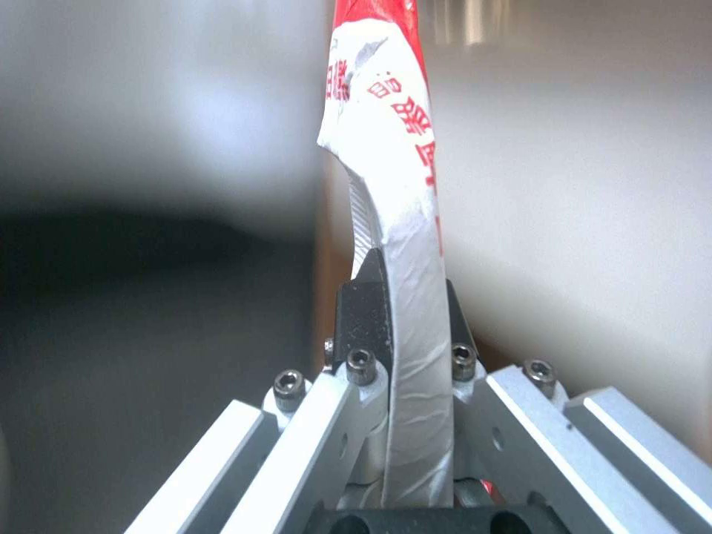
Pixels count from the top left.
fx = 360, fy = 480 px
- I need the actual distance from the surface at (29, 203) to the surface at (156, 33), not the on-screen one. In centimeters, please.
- 15.8 cm.
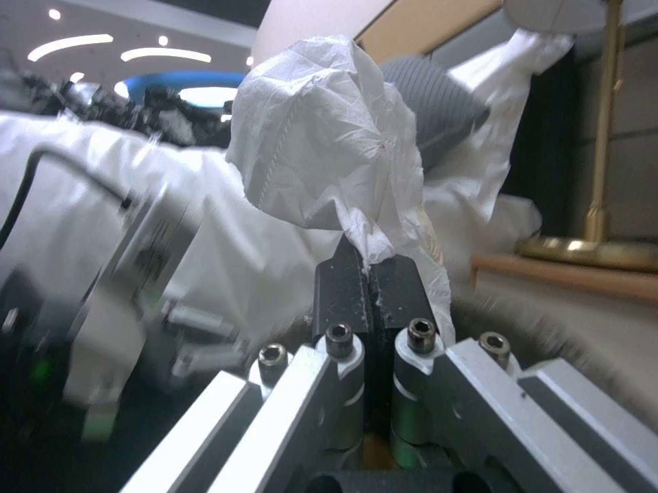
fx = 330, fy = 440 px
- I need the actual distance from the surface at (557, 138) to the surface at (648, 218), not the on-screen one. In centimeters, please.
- 18.5 cm.
